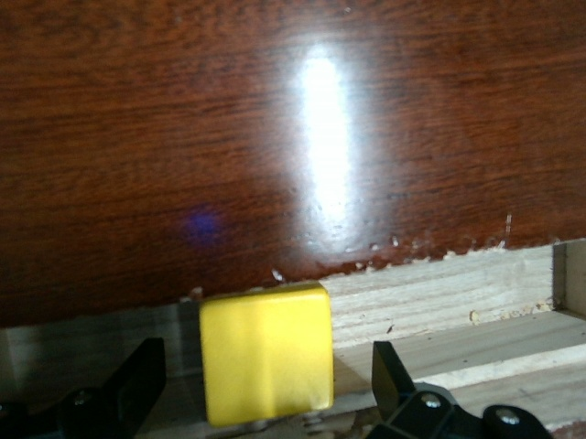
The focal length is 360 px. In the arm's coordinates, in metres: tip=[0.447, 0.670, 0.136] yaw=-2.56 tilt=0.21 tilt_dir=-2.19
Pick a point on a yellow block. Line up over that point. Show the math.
Yellow block: at (265, 352)
Spot straight below the gripper: (271, 349)
Gap right in the image ≈ -0.006 m
Gap up in the image ≈ 0.011 m
Image right, in the arm's axes = (cos(yaw), sin(yaw)) = (cos(-2.56), sin(-2.56)) = (-0.836, -0.549)
Image up, in the arm's axes = (-sin(yaw), cos(yaw)) = (0.549, -0.836)
Move = gap right × image right + gap up × image up = -0.006 × (-0.836, -0.549) + 0.011 × (0.549, -0.836) = (0.011, -0.006) m
Goal = tip + move = (0.447, 0.670) + (0.011, -0.006) = (0.458, 0.664) m
Length of the move = √(0.011² + (-0.006)²) = 0.013 m
Lined up before the move (within 0.02 m)? 0.013 < 0.02, so yes
